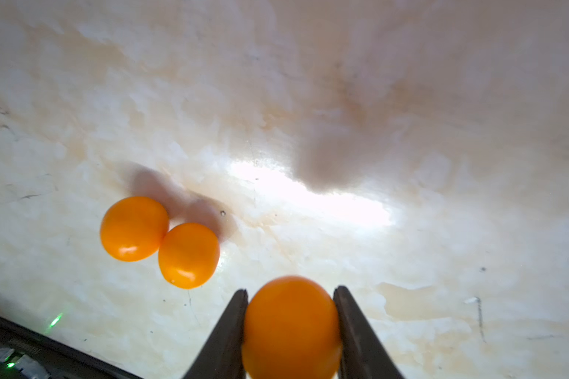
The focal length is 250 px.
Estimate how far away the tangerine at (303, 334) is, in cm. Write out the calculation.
Real size ≈ 2.9 cm
Opposite edges: (244, 334), (340, 334)
Apparent size = 340 - 244 = 96 px
Distance = focal length * real size / apparent size = 250 * 2.9 / 96 = 7.6 cm
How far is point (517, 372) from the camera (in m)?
0.148
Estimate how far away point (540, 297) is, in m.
0.125
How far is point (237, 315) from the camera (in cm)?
7.8
